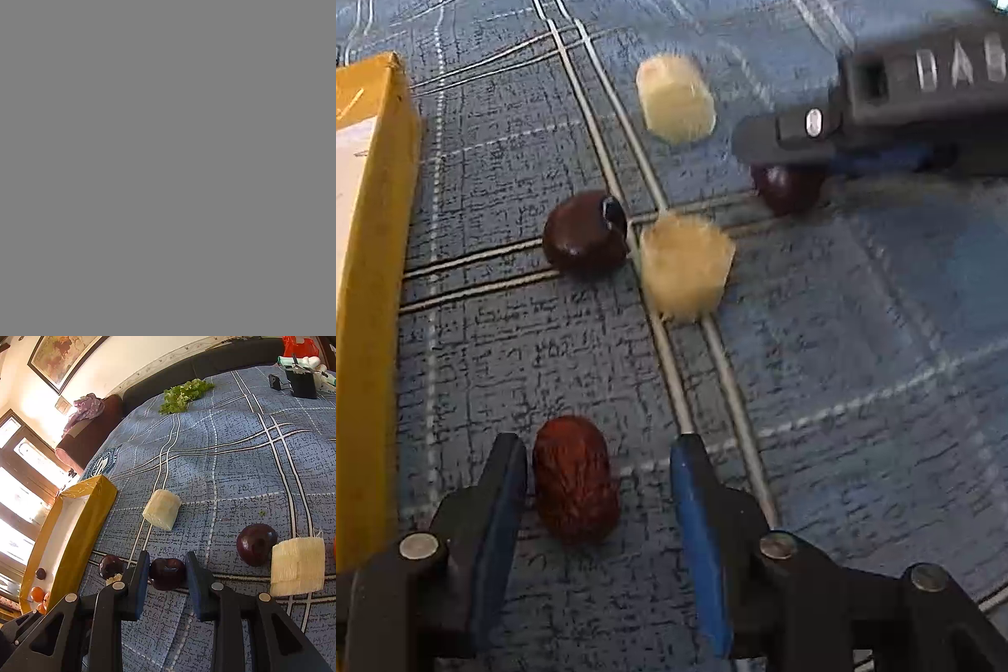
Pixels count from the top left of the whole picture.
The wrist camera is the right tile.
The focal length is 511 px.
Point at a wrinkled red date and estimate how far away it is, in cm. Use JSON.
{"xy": [576, 488], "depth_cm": 11.2}
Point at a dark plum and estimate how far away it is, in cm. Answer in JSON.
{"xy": [785, 185], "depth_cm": 15.6}
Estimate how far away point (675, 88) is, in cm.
18.4
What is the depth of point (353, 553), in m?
0.090
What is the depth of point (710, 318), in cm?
15.2
